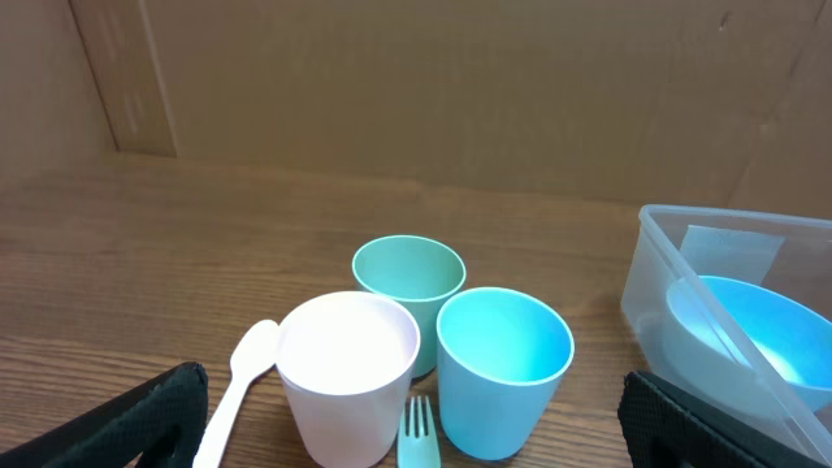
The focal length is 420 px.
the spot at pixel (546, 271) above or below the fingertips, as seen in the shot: Above.
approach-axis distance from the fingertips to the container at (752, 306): 21 cm.
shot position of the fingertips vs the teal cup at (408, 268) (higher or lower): Lower.
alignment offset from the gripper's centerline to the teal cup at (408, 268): 1 cm to the left, then 9 cm down.
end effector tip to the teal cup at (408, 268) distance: 23 cm.
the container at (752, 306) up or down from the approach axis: Down.
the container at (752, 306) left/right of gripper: Right.
